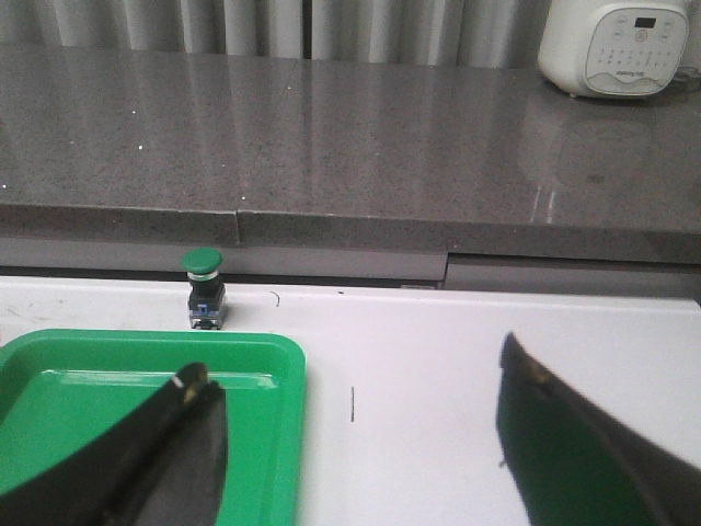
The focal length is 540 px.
Should a hand pushing the green button at pixel (x=200, y=262) toward the gripper rest on its right side, camera's view?
Options: no | yes

no

In a list sorted by decreasing x-coordinate, would an object exactly at the image centre come before or after the green tray at pixel (x=69, y=382)?
Options: after | before

before

